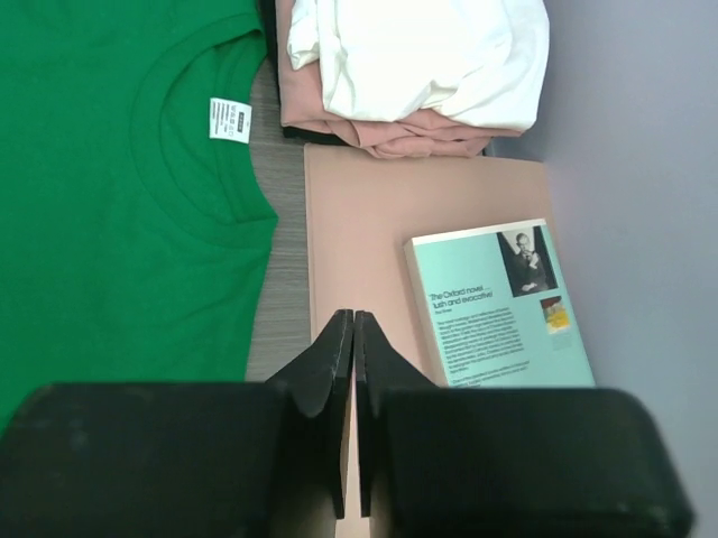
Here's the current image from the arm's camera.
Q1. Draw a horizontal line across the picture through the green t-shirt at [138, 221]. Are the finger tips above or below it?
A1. Below.

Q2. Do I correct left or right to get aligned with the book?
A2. Right.

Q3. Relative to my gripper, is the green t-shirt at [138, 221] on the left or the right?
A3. Left.

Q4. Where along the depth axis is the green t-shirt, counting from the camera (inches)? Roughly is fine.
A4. Approximately 12 inches.

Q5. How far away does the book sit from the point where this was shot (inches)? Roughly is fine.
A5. Approximately 14 inches.

